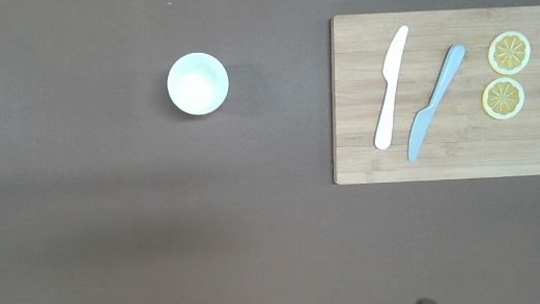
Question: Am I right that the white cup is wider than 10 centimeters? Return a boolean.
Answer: False

